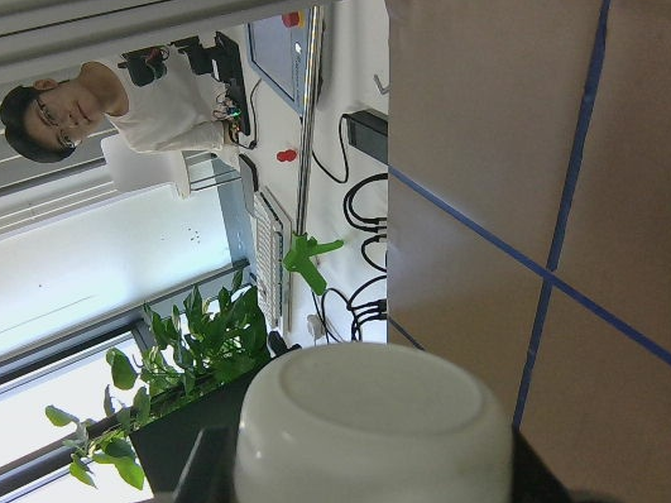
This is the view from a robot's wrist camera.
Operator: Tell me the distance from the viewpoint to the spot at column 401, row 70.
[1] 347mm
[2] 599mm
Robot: [2]
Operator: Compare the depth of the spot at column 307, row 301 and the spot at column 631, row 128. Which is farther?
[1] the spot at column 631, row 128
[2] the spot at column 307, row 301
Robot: [2]
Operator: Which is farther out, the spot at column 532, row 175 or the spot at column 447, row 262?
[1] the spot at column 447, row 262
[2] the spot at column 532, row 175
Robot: [1]
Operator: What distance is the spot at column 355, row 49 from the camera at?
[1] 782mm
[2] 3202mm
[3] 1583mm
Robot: [1]
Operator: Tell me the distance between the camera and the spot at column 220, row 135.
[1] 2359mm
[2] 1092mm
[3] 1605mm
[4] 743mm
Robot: [3]
